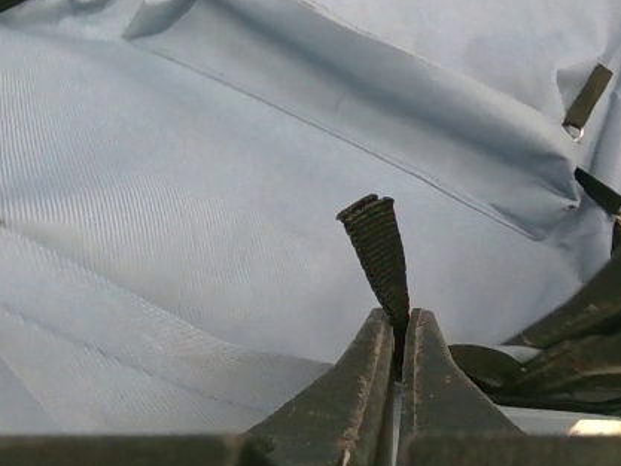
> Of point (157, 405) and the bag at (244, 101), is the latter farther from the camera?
Yes
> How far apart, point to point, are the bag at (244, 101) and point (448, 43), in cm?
Around 10.0 centimetres
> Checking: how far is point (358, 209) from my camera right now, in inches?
Around 4.9 inches
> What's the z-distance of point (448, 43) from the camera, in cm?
Around 30.5 centimetres
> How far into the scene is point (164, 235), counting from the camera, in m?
Around 0.262 metres
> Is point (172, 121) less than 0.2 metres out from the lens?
No
